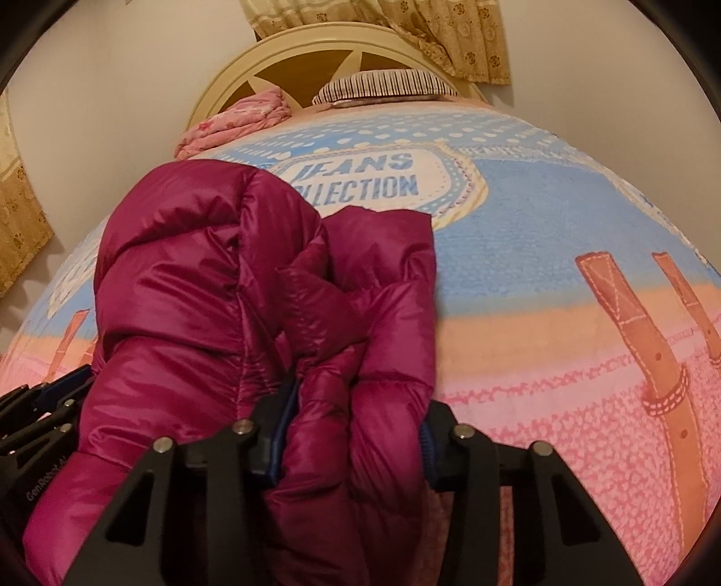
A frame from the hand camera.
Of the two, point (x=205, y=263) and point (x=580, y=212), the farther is point (x=580, y=212).
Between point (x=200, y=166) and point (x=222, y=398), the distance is 12.8 centimeters.
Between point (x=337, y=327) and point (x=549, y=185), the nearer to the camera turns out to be point (x=337, y=327).
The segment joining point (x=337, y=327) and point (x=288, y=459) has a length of 5.6 centimeters.
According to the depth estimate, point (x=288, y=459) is 7.2 centimeters from the camera.
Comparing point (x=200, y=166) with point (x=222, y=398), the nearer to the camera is point (x=222, y=398).
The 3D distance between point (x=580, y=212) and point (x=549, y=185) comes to 6.7 centimeters.
